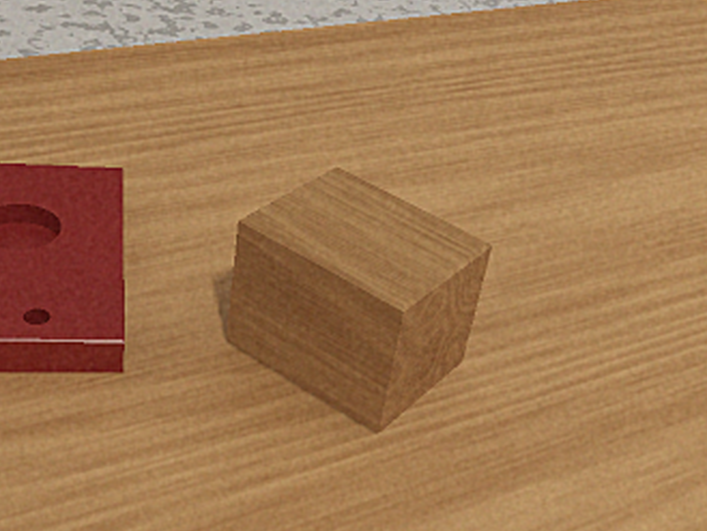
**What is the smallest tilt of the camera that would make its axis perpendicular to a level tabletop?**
56 degrees.

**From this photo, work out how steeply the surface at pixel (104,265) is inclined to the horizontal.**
0 degrees.

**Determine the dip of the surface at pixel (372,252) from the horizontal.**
0 degrees.

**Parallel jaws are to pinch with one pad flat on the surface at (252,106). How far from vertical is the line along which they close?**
0 degrees.

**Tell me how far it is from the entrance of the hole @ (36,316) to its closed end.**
0.4cm.

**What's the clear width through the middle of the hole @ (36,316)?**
0.7cm.

